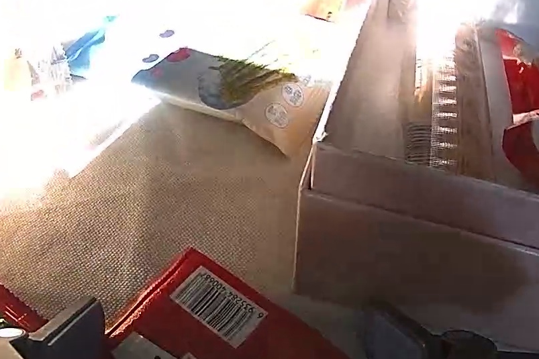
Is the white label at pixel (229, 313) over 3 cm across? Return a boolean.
false
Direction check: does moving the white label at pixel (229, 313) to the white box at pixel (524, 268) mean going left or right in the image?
right
